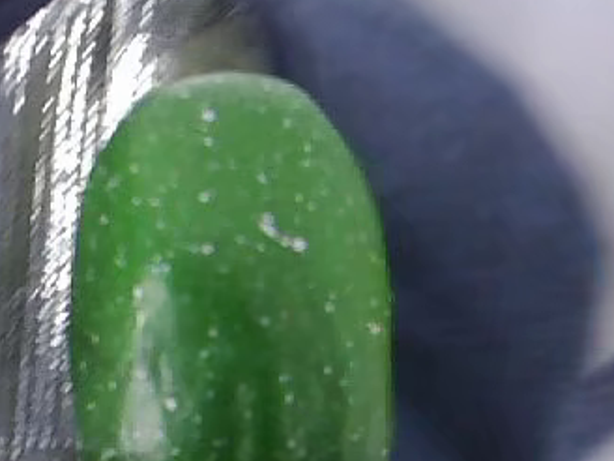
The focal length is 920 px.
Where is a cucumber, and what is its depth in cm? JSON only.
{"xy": [236, 304], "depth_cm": 10.0}
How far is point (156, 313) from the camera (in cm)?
10.2
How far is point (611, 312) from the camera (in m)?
0.244
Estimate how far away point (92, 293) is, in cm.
10.9
